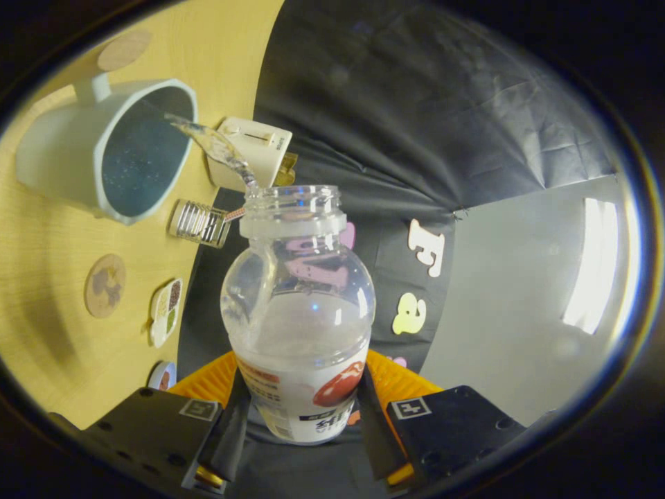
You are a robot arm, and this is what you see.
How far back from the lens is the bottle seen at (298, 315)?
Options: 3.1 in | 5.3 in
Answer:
3.1 in
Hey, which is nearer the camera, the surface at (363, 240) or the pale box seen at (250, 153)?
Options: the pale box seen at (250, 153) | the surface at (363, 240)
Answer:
the pale box seen at (250, 153)
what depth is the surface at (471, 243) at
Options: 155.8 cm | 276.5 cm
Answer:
155.8 cm
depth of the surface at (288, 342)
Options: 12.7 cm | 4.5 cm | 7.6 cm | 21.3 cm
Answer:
7.6 cm
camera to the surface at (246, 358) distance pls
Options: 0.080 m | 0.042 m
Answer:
0.080 m
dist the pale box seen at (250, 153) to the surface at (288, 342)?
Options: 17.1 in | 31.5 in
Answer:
17.1 in
